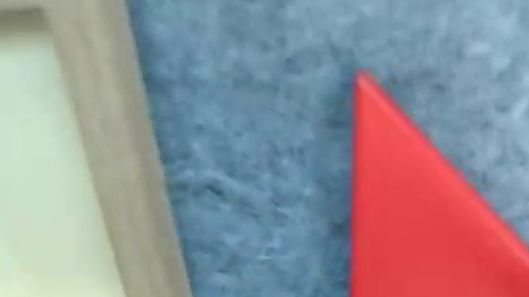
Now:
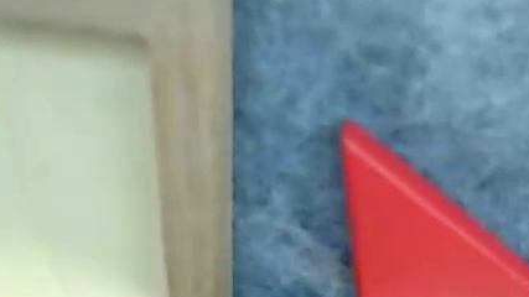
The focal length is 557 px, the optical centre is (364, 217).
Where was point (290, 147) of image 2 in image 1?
[201, 101]
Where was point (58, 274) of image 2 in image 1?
[30, 270]
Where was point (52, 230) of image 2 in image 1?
[16, 226]
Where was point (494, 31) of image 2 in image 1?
out of view
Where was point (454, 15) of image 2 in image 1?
out of view
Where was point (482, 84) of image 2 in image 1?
out of view
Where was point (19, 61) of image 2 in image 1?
out of view
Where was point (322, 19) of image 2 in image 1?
out of view
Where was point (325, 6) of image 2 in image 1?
out of view
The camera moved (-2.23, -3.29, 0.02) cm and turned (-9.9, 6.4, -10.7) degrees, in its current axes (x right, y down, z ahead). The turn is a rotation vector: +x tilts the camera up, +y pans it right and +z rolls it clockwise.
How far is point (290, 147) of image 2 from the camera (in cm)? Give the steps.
Match in image 1: (201, 101)
Lens distortion: small
Corrected for the turn = (201, 101) rotated by (9.9, -6.4, 10.7) degrees = (156, -49)
Parallax in y = -49 - 147 = -196 px
Pixels from centre = -49 - 217 = -266 px
Depth = (focal length * move down - pixels from centre * move ahead) / parallax = (557 * (-3.29) - (-266) * 0.02) / (-196) = (-1832.53 - (-5.32)) / (-196) = -1827.21 / (-196) = 9.3 cm
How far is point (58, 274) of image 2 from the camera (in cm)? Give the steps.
Match in image 1: (30, 270)
Lens distortion: small
Corrected for the turn = (30, 270) rotated by (9.9, -6.4, 10.7) degrees = (-59, 100)
Parallax in y = 100 - 274 = -174 px
Pixels from centre = 100 - 217 = -117 px
Depth = (focal length * move down - pixels from centre * move ahead) / parallax = (557 * (-3.29) - (-117) * 0.02) / (-174) = (-1832.53 - (-2.34)) / (-174) = -1830.19 / (-174) = 10.5 cm
